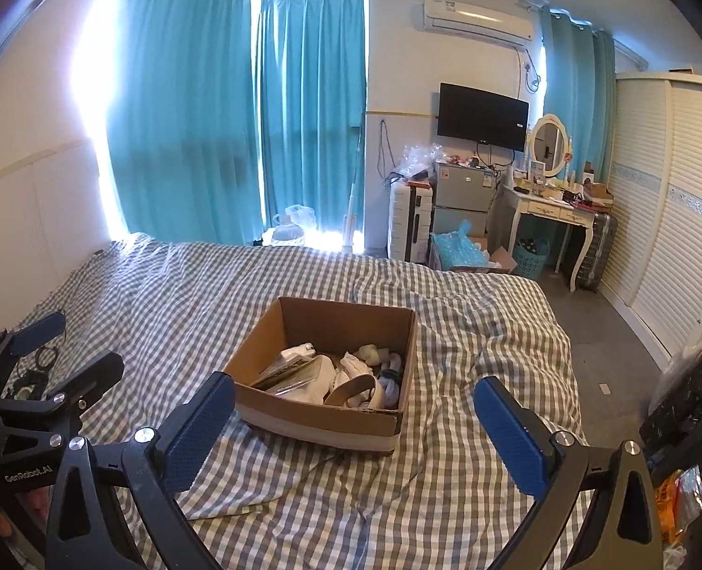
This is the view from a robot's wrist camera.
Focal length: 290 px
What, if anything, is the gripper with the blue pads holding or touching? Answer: The gripper does not appear to be holding anything.
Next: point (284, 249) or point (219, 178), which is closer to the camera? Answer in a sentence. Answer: Point (284, 249) is in front.
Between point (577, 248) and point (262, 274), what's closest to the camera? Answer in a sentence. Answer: Point (262, 274) is closer to the camera.
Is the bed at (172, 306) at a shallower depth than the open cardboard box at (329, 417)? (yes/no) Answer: No.
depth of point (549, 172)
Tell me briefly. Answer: Around 1.75 meters.
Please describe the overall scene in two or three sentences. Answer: The photo shows a bedroom in which an open cardboard box of assorted items rests on a bed with a checkered cover. Teal curtains hang at the windows, and a wall-mounted screen, a small refrigerator, a suitcase and a dressing table with an oval mirror stand towards the back. Dark gripper jaws with blue pads are visible in the foreground.
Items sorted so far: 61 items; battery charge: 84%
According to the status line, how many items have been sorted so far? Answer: 61 items
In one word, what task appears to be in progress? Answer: Tidying
